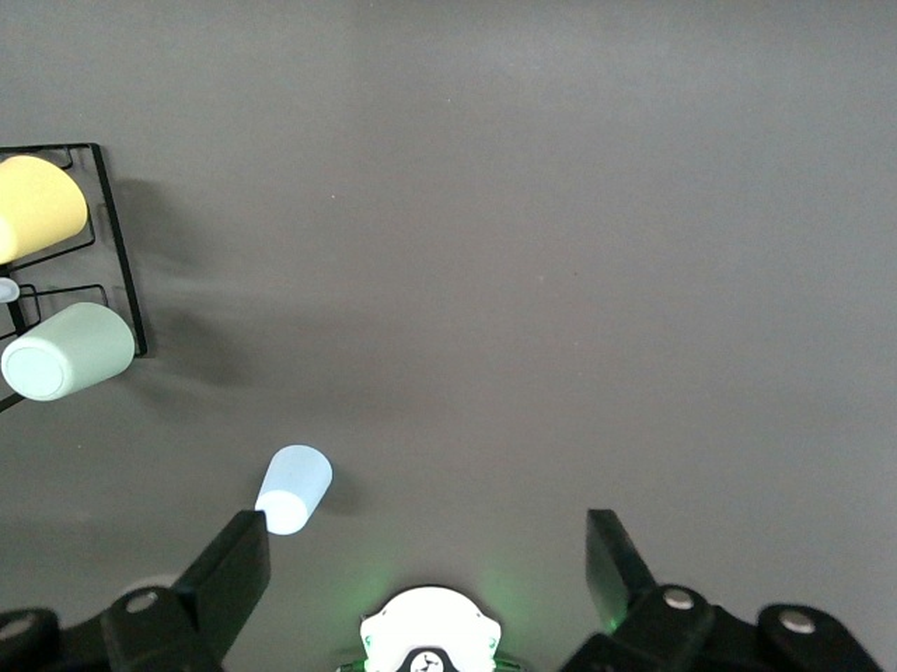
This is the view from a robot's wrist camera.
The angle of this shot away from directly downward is 19°.
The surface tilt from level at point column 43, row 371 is 2°.
